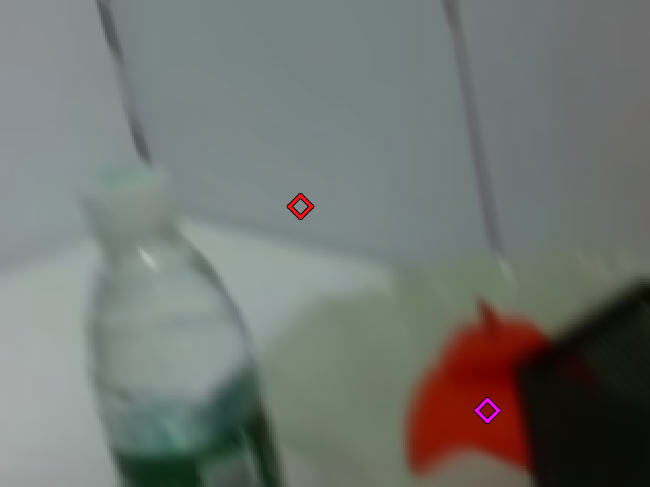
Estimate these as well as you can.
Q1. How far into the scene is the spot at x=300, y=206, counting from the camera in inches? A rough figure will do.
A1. Around 35 in.

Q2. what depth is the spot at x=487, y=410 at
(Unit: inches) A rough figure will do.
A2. Around 20 in.

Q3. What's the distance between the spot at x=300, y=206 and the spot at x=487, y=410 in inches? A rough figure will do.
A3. Around 16 in.

